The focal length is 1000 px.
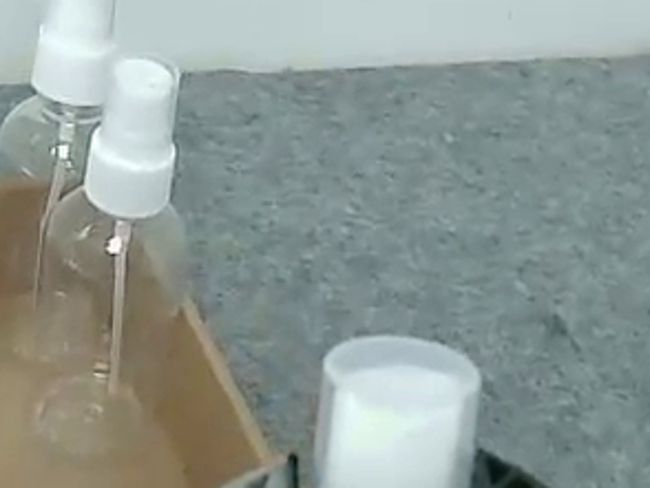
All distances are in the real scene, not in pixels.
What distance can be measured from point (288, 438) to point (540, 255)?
0.19 meters

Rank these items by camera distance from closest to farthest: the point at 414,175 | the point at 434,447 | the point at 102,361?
1. the point at 434,447
2. the point at 102,361
3. the point at 414,175

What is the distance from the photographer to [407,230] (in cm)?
54.5

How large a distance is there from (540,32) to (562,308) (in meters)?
0.30

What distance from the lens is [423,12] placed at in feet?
2.28

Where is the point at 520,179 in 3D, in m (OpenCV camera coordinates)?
(0.116, -0.038, 0.593)

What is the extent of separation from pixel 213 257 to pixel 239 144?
0.08 metres

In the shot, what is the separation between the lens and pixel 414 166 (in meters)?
0.58

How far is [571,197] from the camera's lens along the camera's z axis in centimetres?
59.2

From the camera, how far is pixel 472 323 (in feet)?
1.65

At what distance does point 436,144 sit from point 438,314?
133 mm

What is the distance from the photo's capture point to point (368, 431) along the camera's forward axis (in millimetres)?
117

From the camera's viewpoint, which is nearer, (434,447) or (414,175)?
(434,447)

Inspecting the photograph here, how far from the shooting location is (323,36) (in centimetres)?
67.3

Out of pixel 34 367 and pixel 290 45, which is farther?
pixel 290 45

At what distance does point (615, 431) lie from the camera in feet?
1.54

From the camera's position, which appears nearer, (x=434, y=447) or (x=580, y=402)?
(x=434, y=447)

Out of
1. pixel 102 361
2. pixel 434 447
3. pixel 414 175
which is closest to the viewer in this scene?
pixel 434 447

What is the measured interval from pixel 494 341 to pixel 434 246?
7.1 cm

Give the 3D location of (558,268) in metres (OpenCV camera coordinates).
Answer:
(0.129, 0.013, 0.549)

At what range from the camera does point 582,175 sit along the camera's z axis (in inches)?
23.92

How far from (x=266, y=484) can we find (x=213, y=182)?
1.394ft

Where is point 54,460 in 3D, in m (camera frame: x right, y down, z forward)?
(-0.107, 0.086, 0.405)
